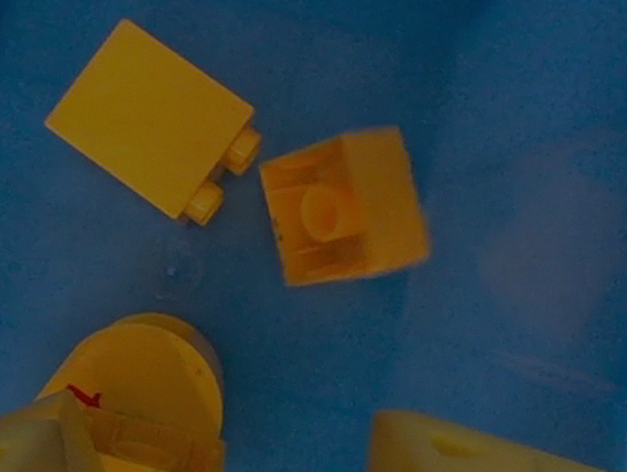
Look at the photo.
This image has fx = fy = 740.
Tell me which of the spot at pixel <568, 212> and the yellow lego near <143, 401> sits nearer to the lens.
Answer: The spot at pixel <568, 212>
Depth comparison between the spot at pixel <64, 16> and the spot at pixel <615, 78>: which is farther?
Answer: The spot at pixel <64, 16>
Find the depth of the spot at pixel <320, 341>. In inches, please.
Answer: 7.8 inches
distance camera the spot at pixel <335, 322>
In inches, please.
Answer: 7.8 inches
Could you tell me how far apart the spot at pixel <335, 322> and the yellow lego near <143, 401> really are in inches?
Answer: 2.4 inches
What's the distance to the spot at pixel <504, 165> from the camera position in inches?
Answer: 6.0 inches
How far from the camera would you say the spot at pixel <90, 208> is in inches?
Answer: 7.6 inches
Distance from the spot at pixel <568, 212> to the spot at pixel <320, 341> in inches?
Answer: 3.6 inches
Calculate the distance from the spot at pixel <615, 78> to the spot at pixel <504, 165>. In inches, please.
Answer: 1.6 inches
